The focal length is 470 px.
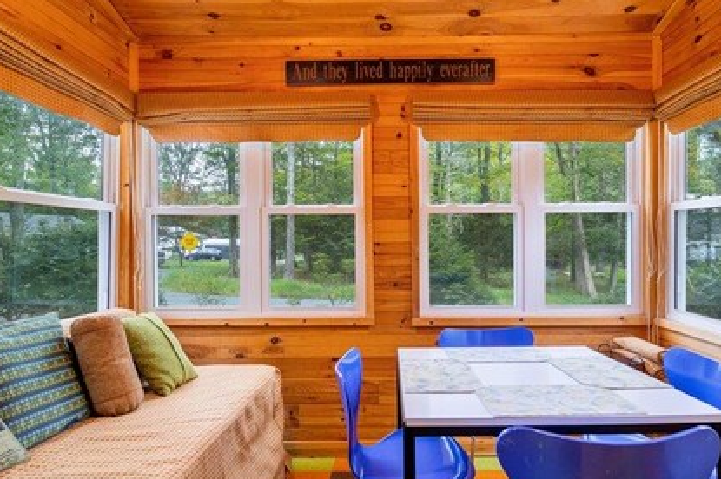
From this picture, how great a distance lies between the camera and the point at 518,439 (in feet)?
3.52

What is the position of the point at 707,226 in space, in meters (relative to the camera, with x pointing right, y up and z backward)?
(1.95, 0.08, -2.47)

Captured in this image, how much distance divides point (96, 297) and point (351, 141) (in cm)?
181

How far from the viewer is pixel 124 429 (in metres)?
1.86

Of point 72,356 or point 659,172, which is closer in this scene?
point 72,356

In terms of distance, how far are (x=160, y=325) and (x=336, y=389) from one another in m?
1.10

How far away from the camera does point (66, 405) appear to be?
191 centimetres

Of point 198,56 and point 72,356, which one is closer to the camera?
point 72,356

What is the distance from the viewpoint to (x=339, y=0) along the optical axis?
266 cm

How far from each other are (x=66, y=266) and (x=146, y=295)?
552 mm

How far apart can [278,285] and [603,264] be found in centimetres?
212

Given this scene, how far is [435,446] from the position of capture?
1.94 m

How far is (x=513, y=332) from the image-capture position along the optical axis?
2.38 meters

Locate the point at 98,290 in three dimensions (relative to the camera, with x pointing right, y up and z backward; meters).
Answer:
(-1.56, -0.30, -2.94)

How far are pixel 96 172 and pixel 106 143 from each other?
20cm

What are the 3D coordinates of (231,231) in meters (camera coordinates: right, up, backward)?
(-0.83, 0.06, -3.11)

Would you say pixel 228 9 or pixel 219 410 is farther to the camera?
pixel 228 9

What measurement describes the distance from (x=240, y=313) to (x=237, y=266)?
0.30 meters

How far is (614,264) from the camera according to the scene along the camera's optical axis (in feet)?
9.62

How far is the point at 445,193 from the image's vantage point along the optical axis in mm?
2996

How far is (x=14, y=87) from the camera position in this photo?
2.09 m
